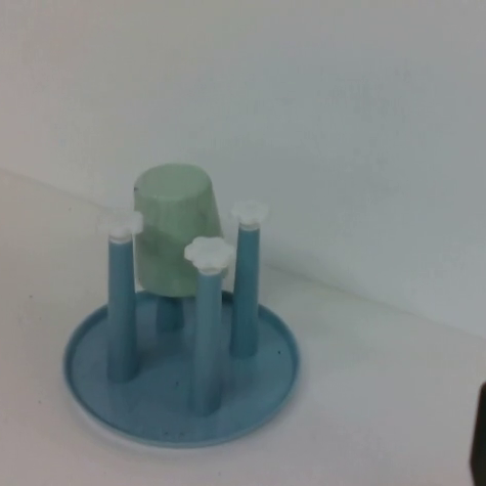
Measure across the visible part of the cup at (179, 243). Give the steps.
Real span ≈ 9.2 cm
Edge pixels: (176, 163), (181, 295)
Span in pixels = √((181 − 176)² + (295 − 163)²) = 132 px
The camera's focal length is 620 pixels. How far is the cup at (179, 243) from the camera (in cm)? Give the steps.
Distance from the camera = focal length × real span / span in pixels = 620 × 9.2 / 132 = 43.2 cm
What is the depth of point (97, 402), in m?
0.439
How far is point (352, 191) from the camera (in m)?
0.537
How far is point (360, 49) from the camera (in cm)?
47.6
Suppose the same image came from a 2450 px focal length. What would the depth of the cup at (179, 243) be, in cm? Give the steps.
Distance from the camera = focal length × real span / span in pixels = 2450 × 9.2 / 132 = 170.8 cm
